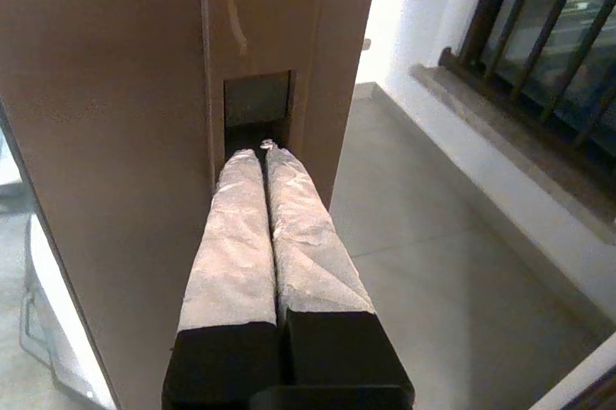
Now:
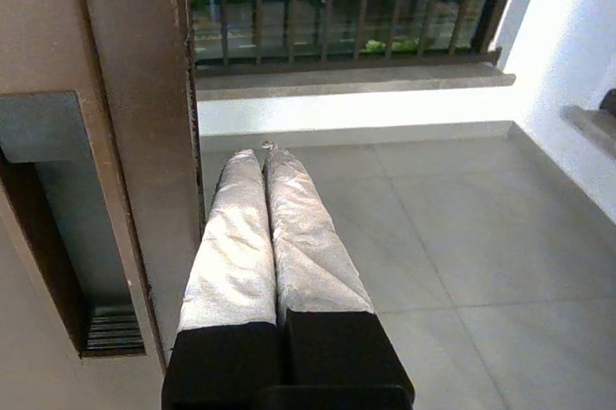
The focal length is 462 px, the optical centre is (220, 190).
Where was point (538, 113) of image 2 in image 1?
[392, 74]
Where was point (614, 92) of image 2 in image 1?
[448, 49]
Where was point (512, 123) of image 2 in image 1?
[374, 84]
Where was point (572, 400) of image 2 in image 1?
[429, 327]
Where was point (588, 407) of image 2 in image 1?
[441, 331]
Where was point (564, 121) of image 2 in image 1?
[412, 79]
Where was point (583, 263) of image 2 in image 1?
[436, 206]
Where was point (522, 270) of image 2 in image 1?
[386, 219]
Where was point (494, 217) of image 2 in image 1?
[361, 174]
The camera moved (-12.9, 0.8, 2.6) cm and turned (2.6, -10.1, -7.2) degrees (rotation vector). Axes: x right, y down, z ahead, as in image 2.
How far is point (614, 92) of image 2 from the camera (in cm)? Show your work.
Same point in image 1: (448, 49)
Lens distortion: too large to triangulate
Depth ≈ 157.6 cm
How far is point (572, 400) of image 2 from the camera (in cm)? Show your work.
Same point in image 1: (429, 327)
Lens distortion: too large to triangulate
Depth ≈ 117.0 cm
